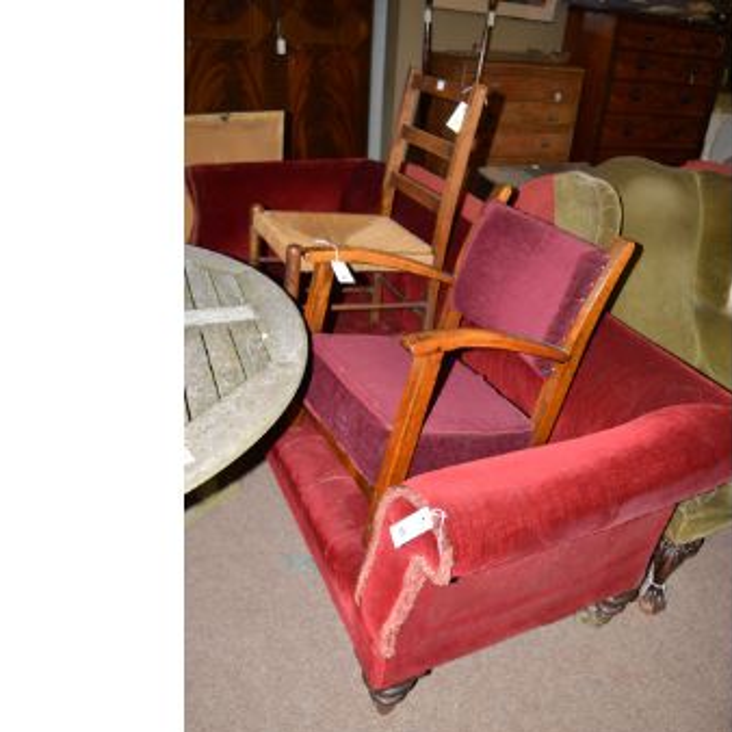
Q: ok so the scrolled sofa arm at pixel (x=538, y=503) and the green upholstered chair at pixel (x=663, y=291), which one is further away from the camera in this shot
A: the green upholstered chair
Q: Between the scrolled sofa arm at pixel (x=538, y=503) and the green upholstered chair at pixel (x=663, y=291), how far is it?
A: 0.847 m
